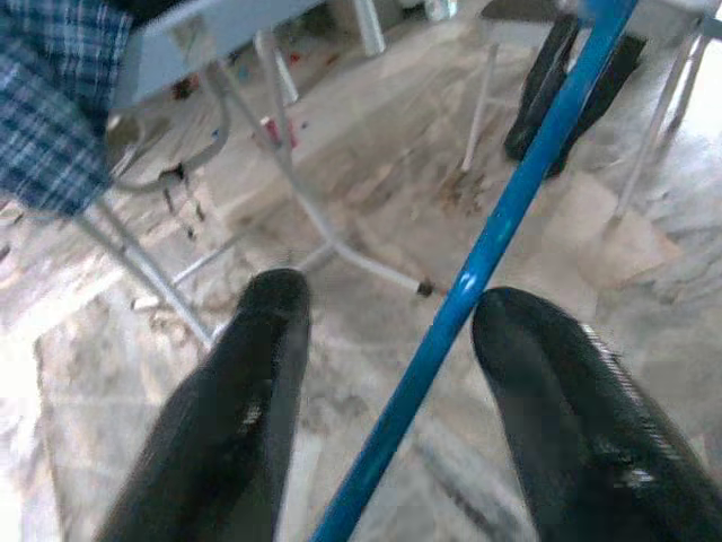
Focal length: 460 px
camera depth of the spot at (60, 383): 113cm
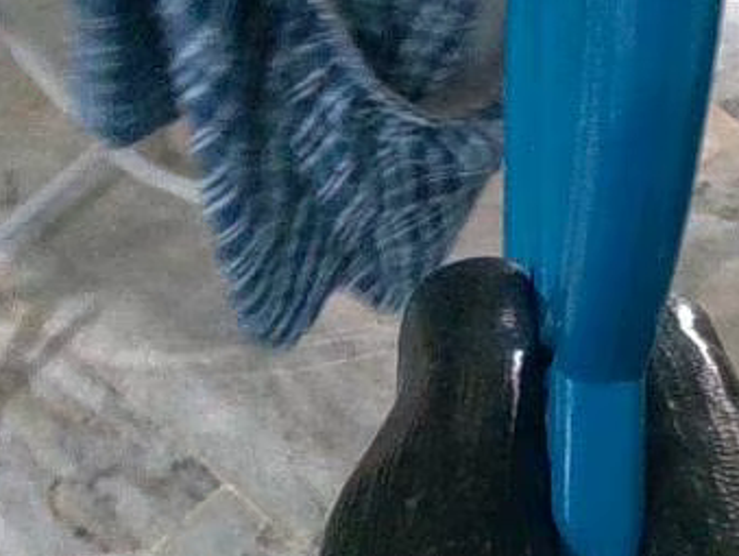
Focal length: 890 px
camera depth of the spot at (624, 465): 6cm
